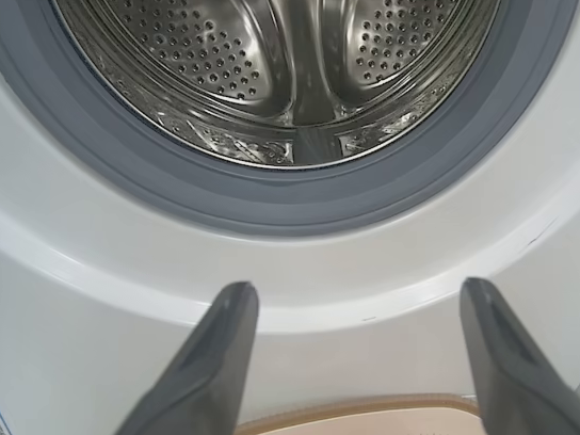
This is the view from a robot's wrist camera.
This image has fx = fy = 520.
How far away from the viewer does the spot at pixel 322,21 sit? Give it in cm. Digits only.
54.8
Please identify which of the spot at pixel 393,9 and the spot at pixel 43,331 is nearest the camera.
spot at pixel 43,331
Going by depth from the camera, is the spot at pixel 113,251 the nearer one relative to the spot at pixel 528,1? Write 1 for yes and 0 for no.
0
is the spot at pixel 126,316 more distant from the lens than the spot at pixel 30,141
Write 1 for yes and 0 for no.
1
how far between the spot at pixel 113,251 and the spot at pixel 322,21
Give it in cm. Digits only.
33.1
